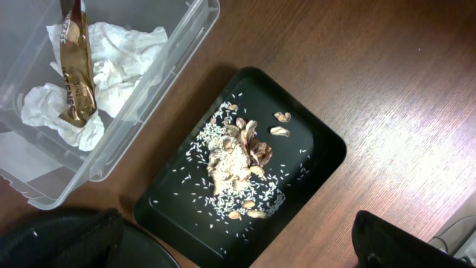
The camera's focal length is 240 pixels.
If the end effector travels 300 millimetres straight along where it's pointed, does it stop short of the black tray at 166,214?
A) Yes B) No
B
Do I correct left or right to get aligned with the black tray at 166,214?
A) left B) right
A
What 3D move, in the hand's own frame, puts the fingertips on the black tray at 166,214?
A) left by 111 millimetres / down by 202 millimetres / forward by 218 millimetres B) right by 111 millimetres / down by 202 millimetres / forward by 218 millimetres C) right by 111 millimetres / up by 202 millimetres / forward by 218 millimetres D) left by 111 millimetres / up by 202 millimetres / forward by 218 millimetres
A
